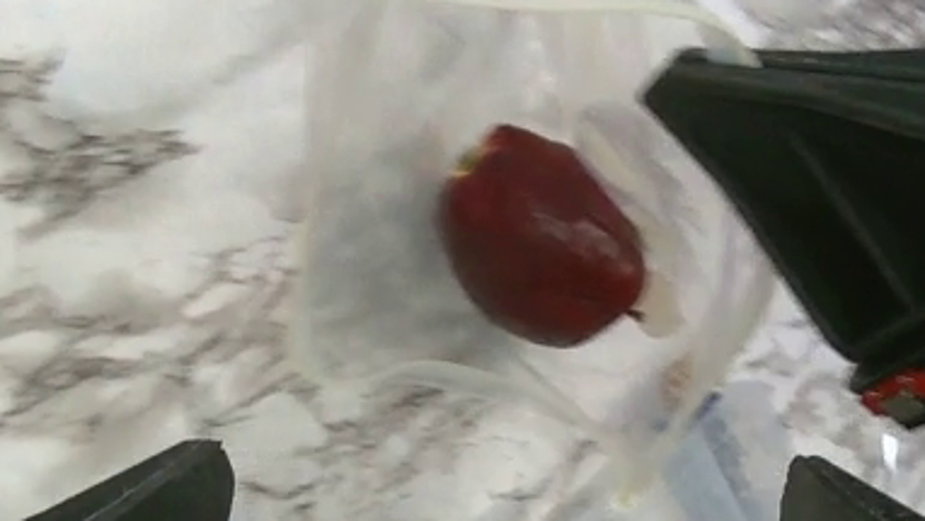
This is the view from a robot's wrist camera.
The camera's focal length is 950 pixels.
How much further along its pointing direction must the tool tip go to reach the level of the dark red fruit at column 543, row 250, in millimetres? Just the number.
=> 168
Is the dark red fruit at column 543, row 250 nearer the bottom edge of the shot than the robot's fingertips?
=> no
